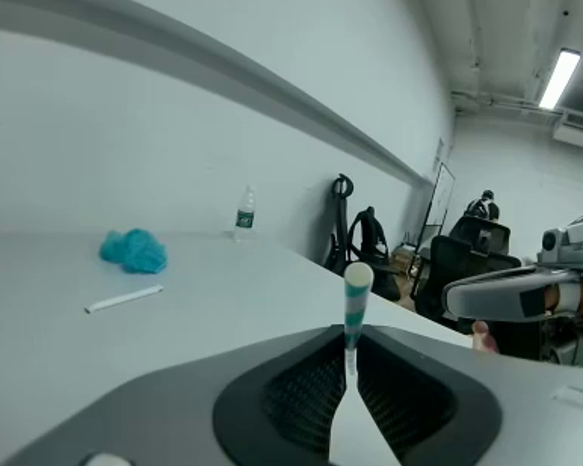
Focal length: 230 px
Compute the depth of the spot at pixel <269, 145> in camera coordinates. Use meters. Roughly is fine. 1.19 m.
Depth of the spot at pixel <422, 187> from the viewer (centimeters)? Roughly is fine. 333 cm.
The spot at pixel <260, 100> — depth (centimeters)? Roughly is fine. 105 cm.
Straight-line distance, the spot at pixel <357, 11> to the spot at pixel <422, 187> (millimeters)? 3012 mm.
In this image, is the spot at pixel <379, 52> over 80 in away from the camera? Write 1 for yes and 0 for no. 0
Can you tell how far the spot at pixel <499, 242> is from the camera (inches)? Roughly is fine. 34 in.
